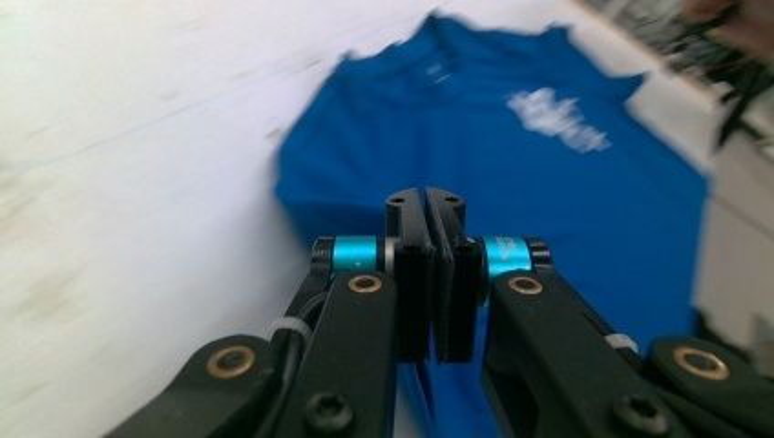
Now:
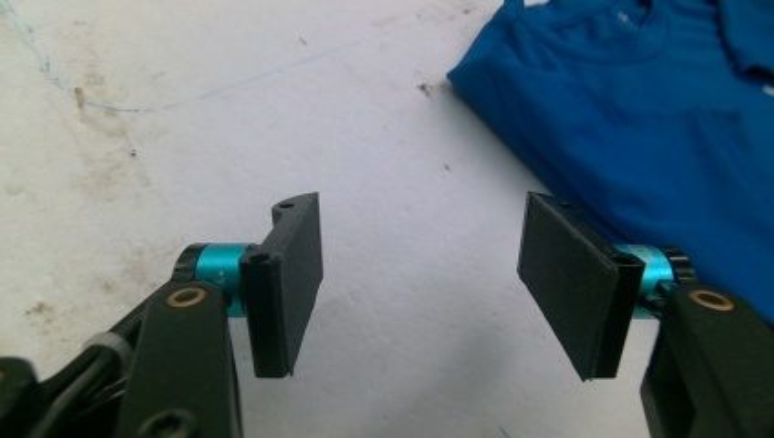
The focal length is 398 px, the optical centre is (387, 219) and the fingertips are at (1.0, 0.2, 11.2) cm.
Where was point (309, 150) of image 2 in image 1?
[174, 194]
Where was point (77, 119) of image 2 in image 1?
out of view
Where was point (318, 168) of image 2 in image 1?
[182, 209]
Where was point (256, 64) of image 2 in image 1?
[126, 119]
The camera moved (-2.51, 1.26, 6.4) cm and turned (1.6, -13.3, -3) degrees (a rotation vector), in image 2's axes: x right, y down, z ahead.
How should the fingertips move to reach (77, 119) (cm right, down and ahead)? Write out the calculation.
Match in image 1: out of view, so can't triangulate
Estimated depth ≈ 13.1 cm
Right of the camera = (x - centre x) × depth / focal length = (77 - 387) × 13.1 / 398 = -10.2 cm
Down from the camera = (y - centre y) × depth / focal length = (119 - 219) × 13.1 / 398 = -3.3 cm
From the fingertips = (right, down, depth) - fingertips = (-10.2, -3.3, 13.1) - (1.0, 0.2, 11.2) = (-11.2, -3.5, 1.9) cm
Would closing now pinch that exact spot? no
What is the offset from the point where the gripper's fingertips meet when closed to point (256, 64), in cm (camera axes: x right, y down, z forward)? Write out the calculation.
Match in image 1: (126, 119)
Lens distortion: small
With the camera's turn undone = (126, 119) rotated by (-1.6, 13.3, 3) degrees = (248, 131)
Shift in y = 131 - 64 = 67 px
Pixels from centre = 131 - 219 = -88 px
Depth = (focal length × move down - pixels from centre × move ahead) / shift = (398 × 1.26 - (-88) × 6.4) / 67 = (501.48 - (-563.2)) / 67 = 1064.68 / 67 = 15.9 cm
Right of the camera = (x - centre x) × depth / focal length = (256 - 387) × 15.9 / 398 = -5.2 cm
Down from the camera = (y - centre y) × depth / focal length = (64 - 219) × 15.9 / 398 = -6.2 cm
From the fingertips = (right, down, depth) - fingertips = (-5.2, -6.2, 15.9) - (1.0, 0.2, 11.2) = (-6.2, -6.4, 4.7) cm
Would closing now pinch that exact spot? no
